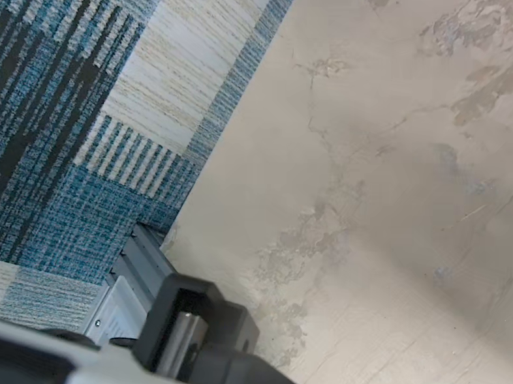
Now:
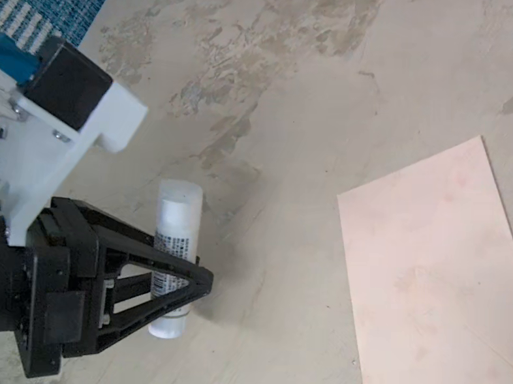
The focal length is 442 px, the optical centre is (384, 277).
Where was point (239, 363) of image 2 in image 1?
[484, 349]
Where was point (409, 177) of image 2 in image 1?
out of view
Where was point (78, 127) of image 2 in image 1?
moved
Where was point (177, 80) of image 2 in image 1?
[430, 10]
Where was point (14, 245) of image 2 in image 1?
moved
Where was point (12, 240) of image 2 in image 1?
moved
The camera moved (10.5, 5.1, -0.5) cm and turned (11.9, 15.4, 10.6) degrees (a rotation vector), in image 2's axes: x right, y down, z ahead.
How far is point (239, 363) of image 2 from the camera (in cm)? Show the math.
Match in image 1: (484, 349)
Lens distortion: small, but non-square pixels can throw off triangulation
Depth ≈ 31.7 cm
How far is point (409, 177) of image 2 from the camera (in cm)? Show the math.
Match in image 1: out of view, so can't triangulate
Depth ≈ 31.7 cm
